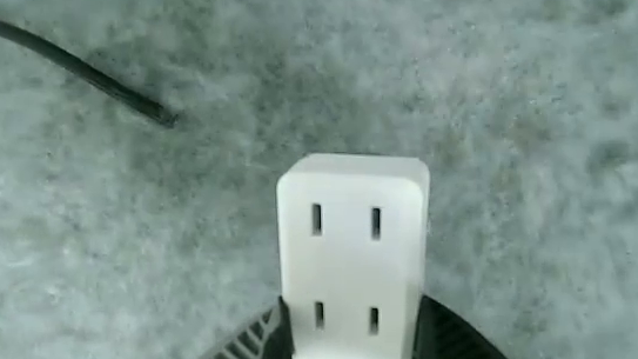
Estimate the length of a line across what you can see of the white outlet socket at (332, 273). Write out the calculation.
Real size ≈ 3.1 cm
Opposite edges: (280, 271), (424, 278)
Size in the image = √((424 − 280)² + (278 − 271)²) = 144 px
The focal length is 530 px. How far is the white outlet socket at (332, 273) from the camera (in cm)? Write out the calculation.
Depth = focal length × real size / size in the image = 530 × 3.1 / 144 = 11.4 cm
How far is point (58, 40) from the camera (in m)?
0.128
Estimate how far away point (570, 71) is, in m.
0.123
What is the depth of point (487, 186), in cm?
13.3
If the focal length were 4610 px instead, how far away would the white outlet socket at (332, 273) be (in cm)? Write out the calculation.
Depth = focal length × real size / size in the image = 4610 × 3.1 / 144 = 99.2 cm
